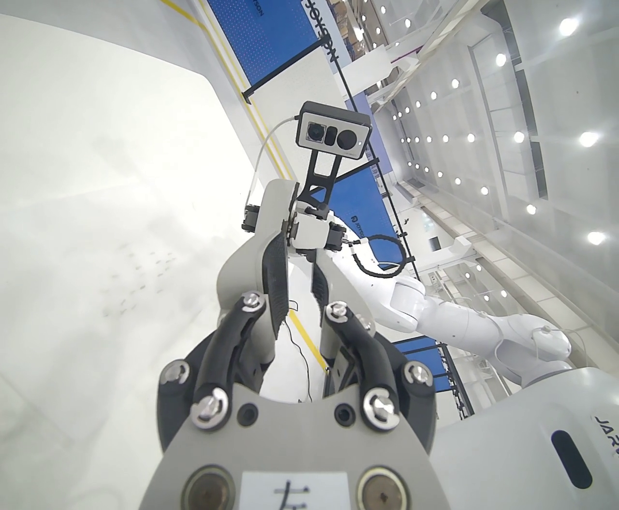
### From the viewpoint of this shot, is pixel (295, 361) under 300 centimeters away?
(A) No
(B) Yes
(B) Yes

